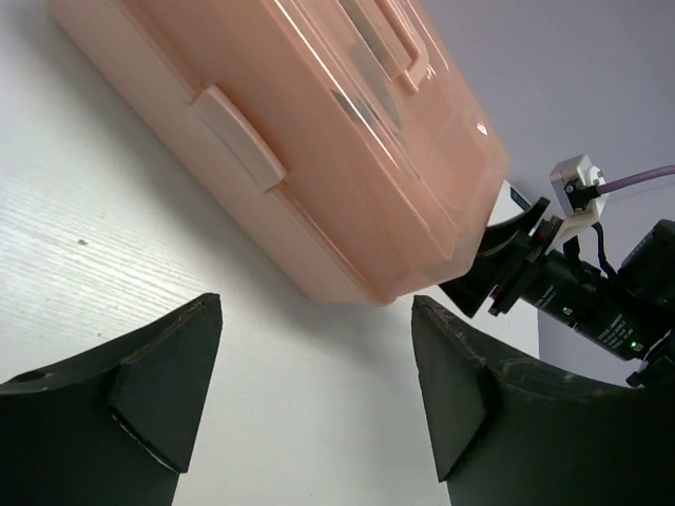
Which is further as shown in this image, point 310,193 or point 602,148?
point 602,148

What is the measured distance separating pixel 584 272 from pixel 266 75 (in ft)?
1.060

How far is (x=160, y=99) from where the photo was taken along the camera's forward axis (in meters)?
0.367

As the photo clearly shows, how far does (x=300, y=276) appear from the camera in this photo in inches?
17.98

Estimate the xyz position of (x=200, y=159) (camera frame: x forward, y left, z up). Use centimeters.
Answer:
(39.8, 12.4, 9.4)

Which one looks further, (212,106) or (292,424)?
(292,424)

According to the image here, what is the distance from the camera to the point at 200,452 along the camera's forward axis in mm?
377

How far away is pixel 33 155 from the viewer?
34.0 cm

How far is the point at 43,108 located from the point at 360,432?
0.470 metres

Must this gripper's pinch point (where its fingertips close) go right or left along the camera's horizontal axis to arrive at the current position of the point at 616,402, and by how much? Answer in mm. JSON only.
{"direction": "right", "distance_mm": 36}

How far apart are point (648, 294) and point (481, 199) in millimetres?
155

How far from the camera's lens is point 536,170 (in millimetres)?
900

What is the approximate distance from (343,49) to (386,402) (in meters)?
0.424

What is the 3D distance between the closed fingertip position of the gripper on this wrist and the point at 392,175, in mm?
199

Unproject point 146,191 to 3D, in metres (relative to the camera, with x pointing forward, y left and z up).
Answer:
(0.396, 0.176, 0.063)

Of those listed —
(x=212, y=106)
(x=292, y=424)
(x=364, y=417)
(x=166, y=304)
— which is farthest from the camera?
(x=364, y=417)

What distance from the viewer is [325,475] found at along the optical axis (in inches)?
18.05

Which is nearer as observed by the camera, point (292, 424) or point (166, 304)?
point (166, 304)

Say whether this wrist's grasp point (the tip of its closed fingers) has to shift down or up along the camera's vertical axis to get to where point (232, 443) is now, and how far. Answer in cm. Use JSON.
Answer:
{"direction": "down", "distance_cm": 16.3}

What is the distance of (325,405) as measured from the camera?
47.8 centimetres

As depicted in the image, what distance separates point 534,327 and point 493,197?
23.09 inches

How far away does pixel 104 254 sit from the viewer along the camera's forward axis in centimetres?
36.0

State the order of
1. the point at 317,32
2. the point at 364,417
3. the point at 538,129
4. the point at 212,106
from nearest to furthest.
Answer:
the point at 317,32 → the point at 212,106 → the point at 364,417 → the point at 538,129

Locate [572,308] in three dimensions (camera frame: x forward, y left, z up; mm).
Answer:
(373, -221, -47)

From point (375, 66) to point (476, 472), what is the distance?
0.305 meters

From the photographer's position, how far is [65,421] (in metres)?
0.064

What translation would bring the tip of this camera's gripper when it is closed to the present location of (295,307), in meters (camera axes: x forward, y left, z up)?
(0.332, 0.034, -0.042)
